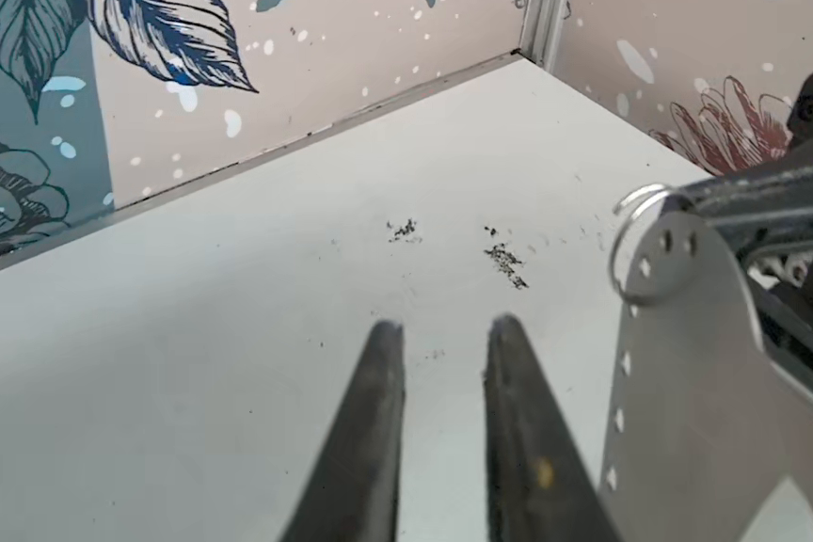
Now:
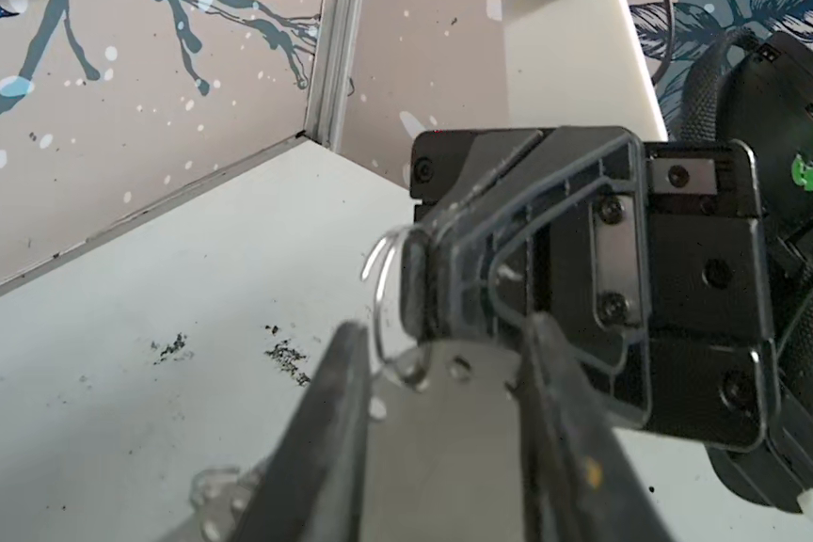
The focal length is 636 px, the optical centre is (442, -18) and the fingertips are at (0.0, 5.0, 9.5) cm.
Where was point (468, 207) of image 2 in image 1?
[760, 190]
